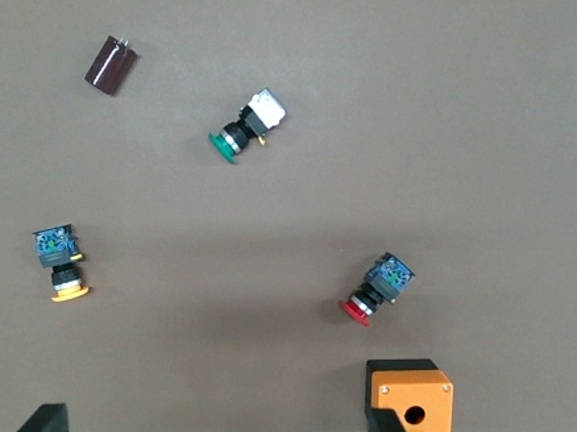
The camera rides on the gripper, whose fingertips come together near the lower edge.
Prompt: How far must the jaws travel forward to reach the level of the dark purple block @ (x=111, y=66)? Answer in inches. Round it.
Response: Something like 14 in.

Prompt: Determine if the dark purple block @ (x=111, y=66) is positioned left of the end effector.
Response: yes

